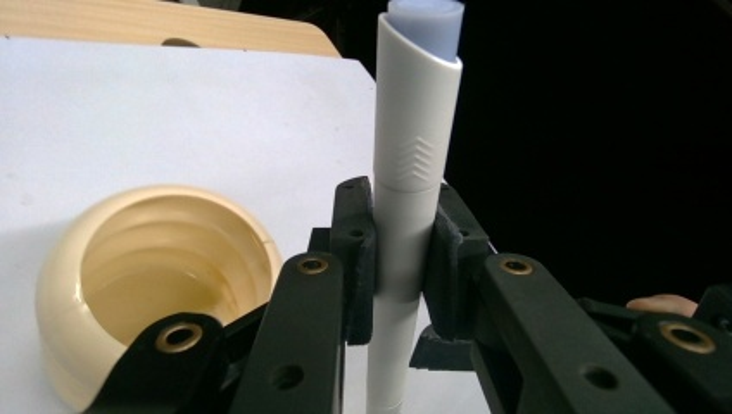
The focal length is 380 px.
Q: Between the spot at pixel 137,257 and the white marker located at 411,173, which is at greater depth? Format: JSON
A: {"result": "spot at pixel 137,257"}
Q: The spot at pixel 306,316 or the spot at pixel 133,194: which one is nearer the camera? Format: JSON
A: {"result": "spot at pixel 306,316"}
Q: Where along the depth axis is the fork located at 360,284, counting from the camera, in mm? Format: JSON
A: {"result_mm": null}
